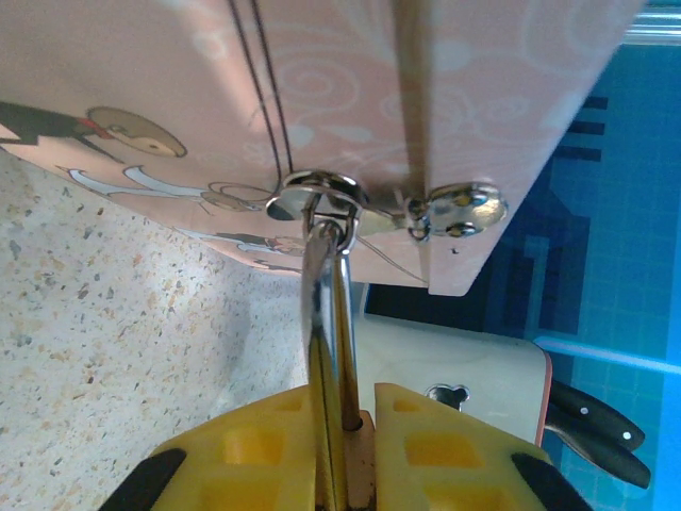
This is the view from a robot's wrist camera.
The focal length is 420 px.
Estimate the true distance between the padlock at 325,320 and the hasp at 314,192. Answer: The distance is about 2.0 centimetres.
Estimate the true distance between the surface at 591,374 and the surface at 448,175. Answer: The distance is about 63.2 centimetres.
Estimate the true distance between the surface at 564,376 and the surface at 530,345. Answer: The distance is about 23.9 centimetres.
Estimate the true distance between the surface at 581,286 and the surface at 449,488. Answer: The distance is about 62.9 centimetres.
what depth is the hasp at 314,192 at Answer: Approximately 6.6 centimetres.
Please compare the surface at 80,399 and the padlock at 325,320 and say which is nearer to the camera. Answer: I'd say the padlock at 325,320.
